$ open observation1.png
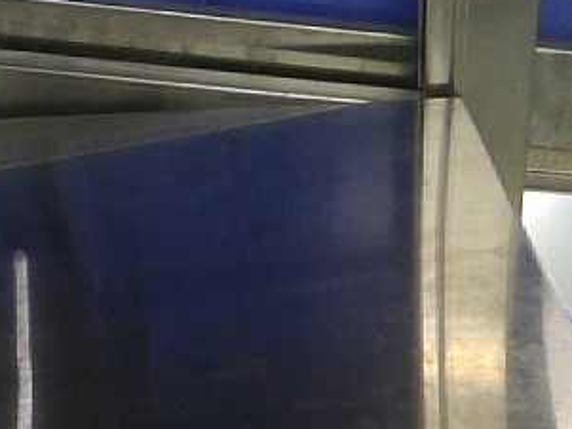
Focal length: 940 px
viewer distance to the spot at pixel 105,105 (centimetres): 58.5
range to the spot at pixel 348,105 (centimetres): 59.0
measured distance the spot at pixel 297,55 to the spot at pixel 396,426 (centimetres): 34.9
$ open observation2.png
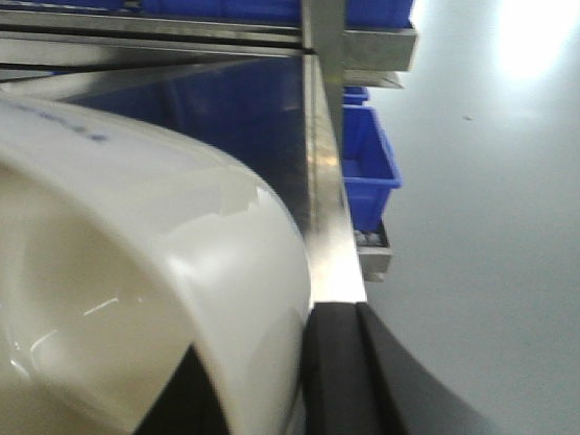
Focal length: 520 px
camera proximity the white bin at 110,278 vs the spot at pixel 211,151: spot at pixel 211,151
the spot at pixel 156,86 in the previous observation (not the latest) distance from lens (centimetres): 57.9
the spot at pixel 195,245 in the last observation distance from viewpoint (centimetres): 8.6
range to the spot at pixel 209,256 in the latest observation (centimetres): 8.7
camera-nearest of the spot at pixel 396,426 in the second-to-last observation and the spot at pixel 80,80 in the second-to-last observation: spot at pixel 396,426 in the second-to-last observation
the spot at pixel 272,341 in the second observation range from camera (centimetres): 9.6
